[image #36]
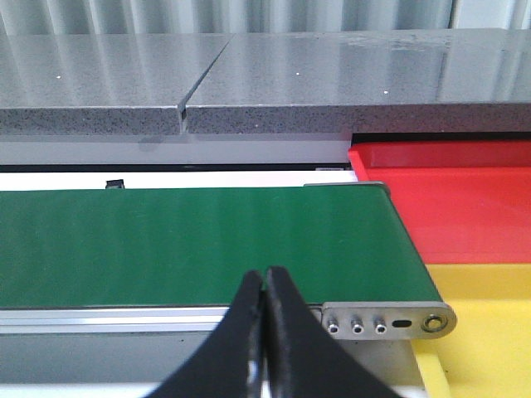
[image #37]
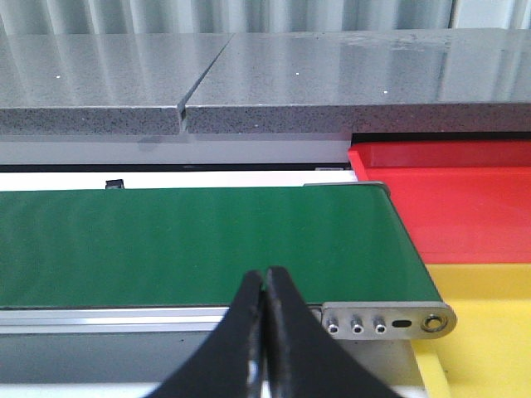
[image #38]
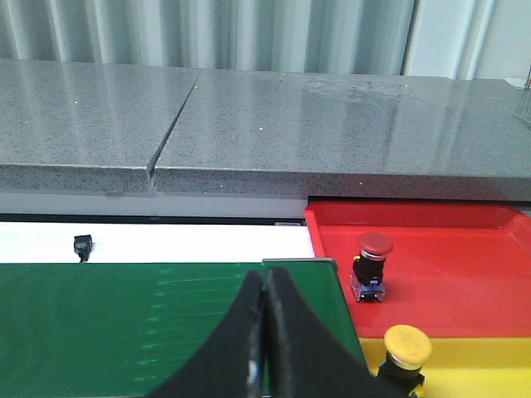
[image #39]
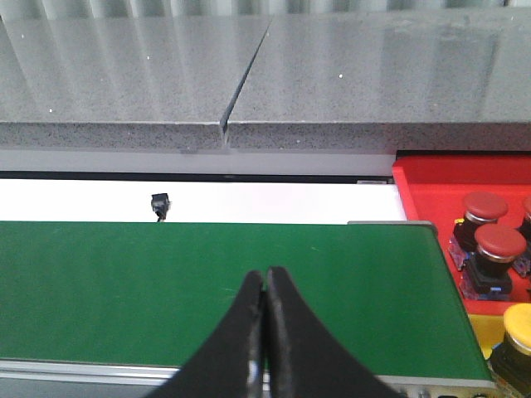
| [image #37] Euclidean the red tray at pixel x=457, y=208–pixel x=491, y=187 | 2.9 inches |
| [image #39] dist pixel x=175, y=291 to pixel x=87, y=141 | 12.4 inches |
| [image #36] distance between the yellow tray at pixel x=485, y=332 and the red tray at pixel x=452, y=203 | 7.7 inches |
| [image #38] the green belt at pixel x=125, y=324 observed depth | 13.7 inches |
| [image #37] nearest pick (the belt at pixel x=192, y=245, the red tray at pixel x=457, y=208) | the belt |
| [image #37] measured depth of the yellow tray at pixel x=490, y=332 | 12.4 inches |
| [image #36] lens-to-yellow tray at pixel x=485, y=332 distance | 12.4 inches |
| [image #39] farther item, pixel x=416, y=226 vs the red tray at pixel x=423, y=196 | the red tray at pixel x=423, y=196 |
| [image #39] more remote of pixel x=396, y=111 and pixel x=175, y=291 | pixel x=396, y=111 |
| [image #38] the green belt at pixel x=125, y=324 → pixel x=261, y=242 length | 10.1 inches |
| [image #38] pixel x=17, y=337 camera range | 13.1 inches |
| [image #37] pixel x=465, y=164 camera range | 21.7 inches |
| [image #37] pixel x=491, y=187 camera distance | 19.9 inches |
